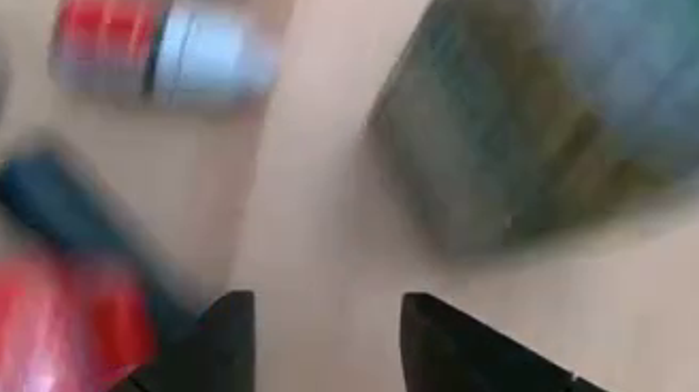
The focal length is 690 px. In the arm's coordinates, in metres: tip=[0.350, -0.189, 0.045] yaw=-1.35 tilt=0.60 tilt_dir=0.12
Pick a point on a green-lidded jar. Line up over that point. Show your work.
Green-lidded jar: pixel (648, 13)
Going straight down, the gripper lands at: (300, 344)
Offset right in the picture ≈ 0.018 m
Offset up in the picture ≈ 0.022 m
Picture right, in the arm's axes = (cos(yaw), sin(yaw)) = (cos(-1.35), sin(-1.35)) = (0.219, -0.976)
Picture up, in the arm's axes = (-sin(yaw), cos(yaw)) = (0.976, 0.219)
Move = offset right · picture right + offset up · picture up = 0.018 · (0.219, -0.976) + 0.022 · (0.976, 0.219) = (0.025, -0.013) m
Target = tip + move = (0.350, -0.189) + (0.025, -0.013) = (0.375, -0.202) m
Distance to move = √(0.025² + (-0.013)²) = 0.028 m
Lined up to begin with (within 0.02 m)? 0.028 ≥ 0.02, so no
